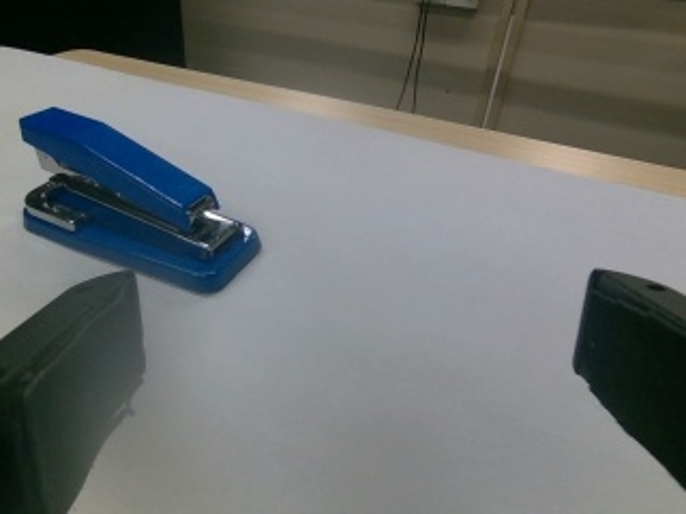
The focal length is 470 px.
Input: Which of the spot at pixel (224, 93) or the spot at pixel (444, 273) is the shorter distance from the camera?
Output: The spot at pixel (444, 273), by the look of it.
Input: Let me know the depth of the spot at pixel (389, 457).
Output: That's 163 mm.
Input: Tell me if the spot at pixel (61, 403) is nearer to the camera than 100 mm. Reply YES or NO.
Output: YES.
Input: For the spot at pixel (1, 193) and the spot at pixel (258, 138), which is farther from the camera?
Output: The spot at pixel (258, 138), I'd say.
Input: What is the distance between the camera and the spot at pixel (476, 465)?
Output: 162 mm, roughly.
